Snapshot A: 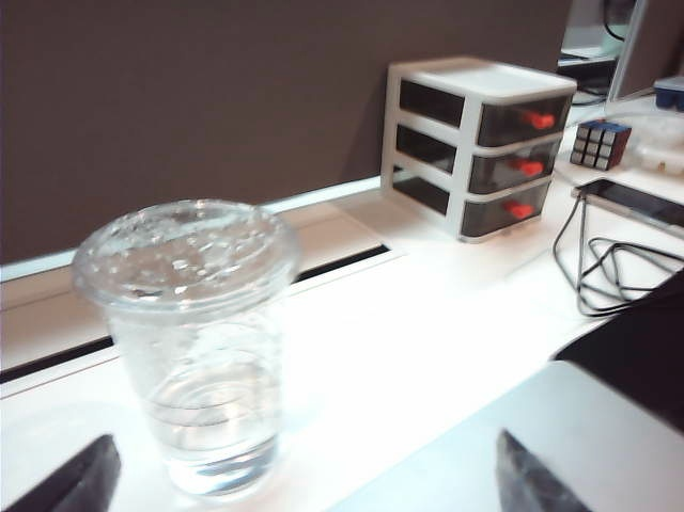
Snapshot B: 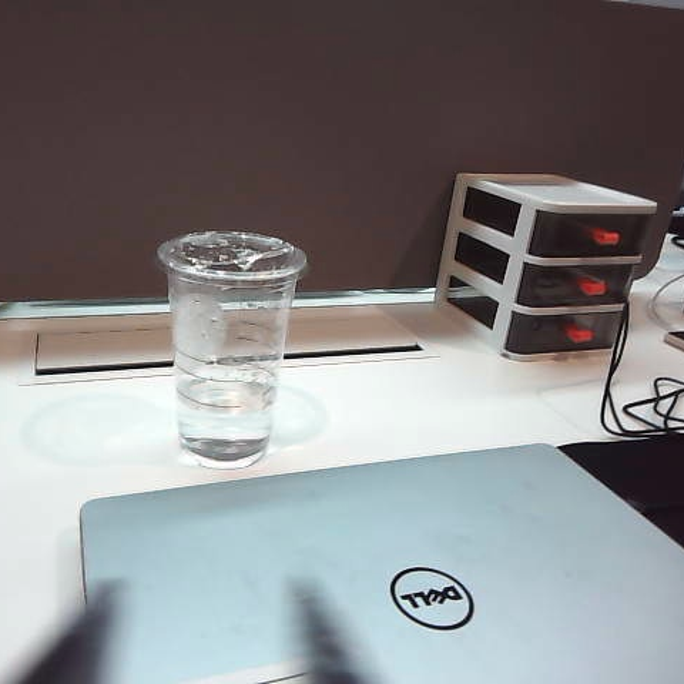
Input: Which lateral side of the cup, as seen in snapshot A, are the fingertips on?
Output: right
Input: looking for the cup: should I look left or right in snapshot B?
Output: left
